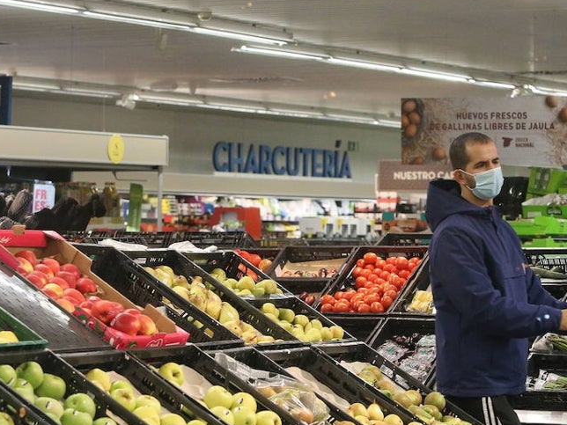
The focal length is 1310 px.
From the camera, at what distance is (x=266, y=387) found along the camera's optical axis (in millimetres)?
4469

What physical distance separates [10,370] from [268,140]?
23698 mm

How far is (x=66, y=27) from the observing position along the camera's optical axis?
15.6m

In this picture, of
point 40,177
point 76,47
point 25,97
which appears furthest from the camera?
point 25,97

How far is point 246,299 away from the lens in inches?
226

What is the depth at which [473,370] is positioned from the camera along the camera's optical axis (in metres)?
4.84

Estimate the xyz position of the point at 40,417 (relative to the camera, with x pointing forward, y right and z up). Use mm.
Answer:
(3509, -649, -547)

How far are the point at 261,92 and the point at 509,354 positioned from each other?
699 inches

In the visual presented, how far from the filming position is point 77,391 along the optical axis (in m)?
3.90

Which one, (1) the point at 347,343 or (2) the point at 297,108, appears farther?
(2) the point at 297,108

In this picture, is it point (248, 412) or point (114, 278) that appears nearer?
point (248, 412)

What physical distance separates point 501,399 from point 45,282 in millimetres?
1755

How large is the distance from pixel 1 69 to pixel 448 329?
1553cm

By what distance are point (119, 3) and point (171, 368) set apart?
32.1ft

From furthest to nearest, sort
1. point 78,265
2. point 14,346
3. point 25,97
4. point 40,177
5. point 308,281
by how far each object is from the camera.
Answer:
1. point 25,97
2. point 40,177
3. point 308,281
4. point 78,265
5. point 14,346

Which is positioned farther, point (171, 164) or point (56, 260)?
point (171, 164)

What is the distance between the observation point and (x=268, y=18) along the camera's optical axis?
48.7ft

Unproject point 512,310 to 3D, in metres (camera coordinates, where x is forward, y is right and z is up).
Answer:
(4.61, 0.81, -0.35)

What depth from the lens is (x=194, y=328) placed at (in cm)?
490

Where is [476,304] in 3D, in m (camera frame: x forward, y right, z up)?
(4.64, 0.69, -0.33)

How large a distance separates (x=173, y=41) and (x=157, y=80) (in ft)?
13.4

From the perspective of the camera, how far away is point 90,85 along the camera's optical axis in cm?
2125

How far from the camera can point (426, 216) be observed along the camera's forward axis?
509 cm
